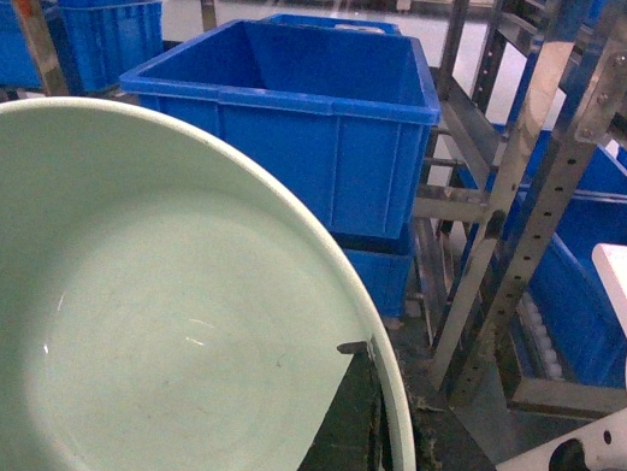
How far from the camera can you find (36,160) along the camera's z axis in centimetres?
9.3

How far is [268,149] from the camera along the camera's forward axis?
0.55 m

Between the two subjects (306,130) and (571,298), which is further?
(571,298)

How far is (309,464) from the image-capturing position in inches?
2.62

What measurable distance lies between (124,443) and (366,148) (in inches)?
17.82

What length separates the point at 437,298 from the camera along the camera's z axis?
3.790 feet

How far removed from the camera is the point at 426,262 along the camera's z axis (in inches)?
51.31

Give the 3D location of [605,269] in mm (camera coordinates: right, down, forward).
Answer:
(350, 40, 557)

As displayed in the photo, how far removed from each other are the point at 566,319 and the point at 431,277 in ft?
1.27

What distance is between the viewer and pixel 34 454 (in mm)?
124

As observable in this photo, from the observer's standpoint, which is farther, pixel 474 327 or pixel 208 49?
pixel 474 327

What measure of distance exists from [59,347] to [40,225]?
3.4 cm

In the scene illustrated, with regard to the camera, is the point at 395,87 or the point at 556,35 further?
the point at 395,87

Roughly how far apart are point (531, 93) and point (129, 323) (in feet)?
2.05

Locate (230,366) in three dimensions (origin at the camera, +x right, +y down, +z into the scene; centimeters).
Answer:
(-2.0, 3.2, 11.9)

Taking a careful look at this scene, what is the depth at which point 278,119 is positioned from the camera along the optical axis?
0.53 m

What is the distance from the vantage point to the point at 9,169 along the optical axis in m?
0.09

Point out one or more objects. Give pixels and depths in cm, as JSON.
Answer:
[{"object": "green bowl", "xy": [147, 337], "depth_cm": 12.2}, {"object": "perforated rack post", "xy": [544, 181], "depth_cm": 73.4}, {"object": "large deep blue crate", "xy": [303, 121], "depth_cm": 52.4}]
